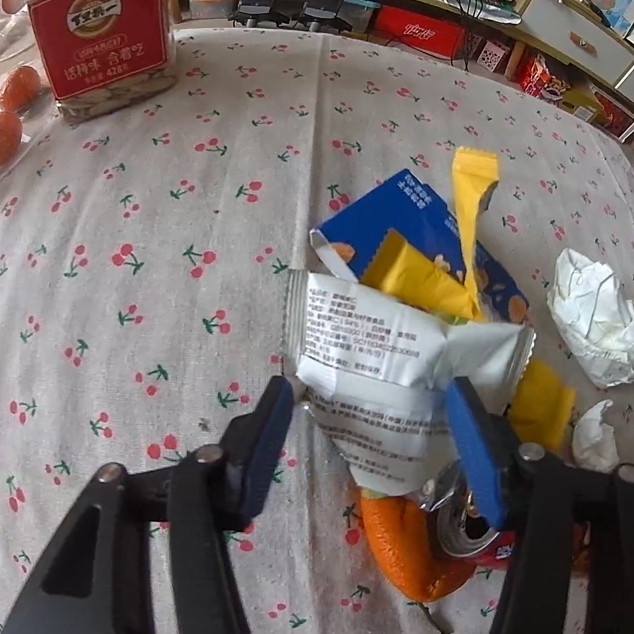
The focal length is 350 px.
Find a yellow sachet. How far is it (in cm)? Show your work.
Pixel: (400, 271)
Endpoints: (374, 254), (484, 318)
Size in pixels = sqrt((484 - 374)**2 + (318 - 254)**2) = 127 px
Physical size ~ 4.8 cm
Distance from the camera = focal length * physical size / size in pixels = 350 * 4.8 / 127 = 13.2 cm
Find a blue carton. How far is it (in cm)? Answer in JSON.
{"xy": [403, 204], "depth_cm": 15.1}
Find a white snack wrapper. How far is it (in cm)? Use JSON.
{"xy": [375, 362], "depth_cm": 10.9}
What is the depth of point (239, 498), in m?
0.06
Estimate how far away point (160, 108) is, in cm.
16.7
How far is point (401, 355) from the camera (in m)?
0.11
